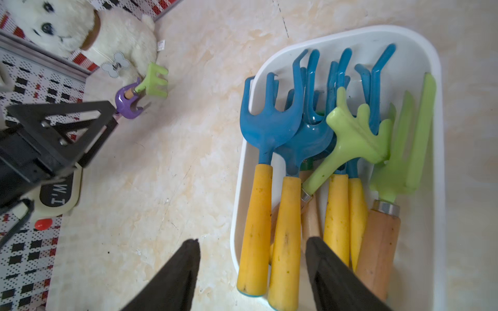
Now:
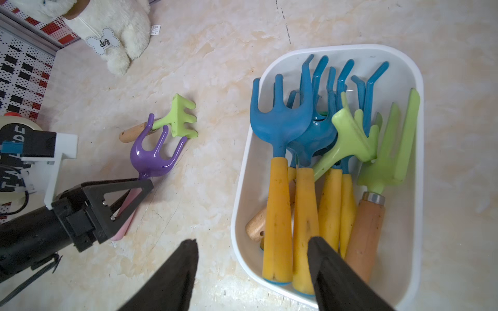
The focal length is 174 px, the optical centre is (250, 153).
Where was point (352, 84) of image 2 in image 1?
[356, 74]
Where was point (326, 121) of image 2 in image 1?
[324, 122]
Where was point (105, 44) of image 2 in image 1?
[117, 67]
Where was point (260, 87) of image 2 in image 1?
[253, 89]
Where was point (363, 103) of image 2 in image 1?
[369, 95]
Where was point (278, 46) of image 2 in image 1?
[276, 42]
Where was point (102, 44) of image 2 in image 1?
[114, 68]
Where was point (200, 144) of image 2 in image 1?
[206, 153]
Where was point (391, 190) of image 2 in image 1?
[406, 197]
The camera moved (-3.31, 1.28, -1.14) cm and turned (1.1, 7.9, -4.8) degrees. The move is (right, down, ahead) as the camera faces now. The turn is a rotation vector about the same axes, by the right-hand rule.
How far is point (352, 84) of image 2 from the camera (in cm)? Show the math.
In image 1: (356, 74)
Lens distortion: small, but non-square pixels can throw off triangulation
Depth ~ 21.9 cm
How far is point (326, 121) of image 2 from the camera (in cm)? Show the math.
In image 1: (324, 122)
Lens distortion: small
Without the rotation = (324, 122) rotated by (-1.1, -7.9, 4.8) degrees = (299, 132)
Shift in x = 299 - 326 = -27 px
Pixels from centre = 299 - 250 = 49 px
Depth = (focal length * move right - pixels from centre * move ahead) / shift = (174 * (-3.31) - 49 * (-1.14)) / (-27) = (-575.94 - (-55.86)) / (-27) = -520.08 / (-27) = 19.3 cm
